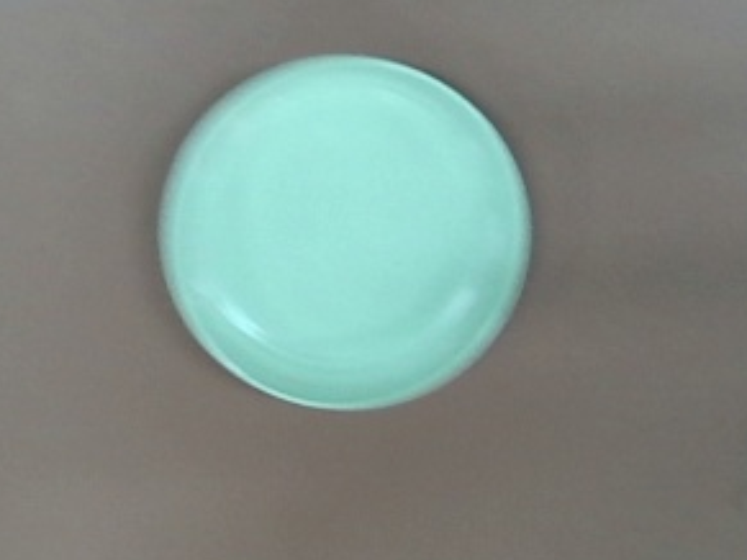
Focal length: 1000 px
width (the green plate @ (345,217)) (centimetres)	20
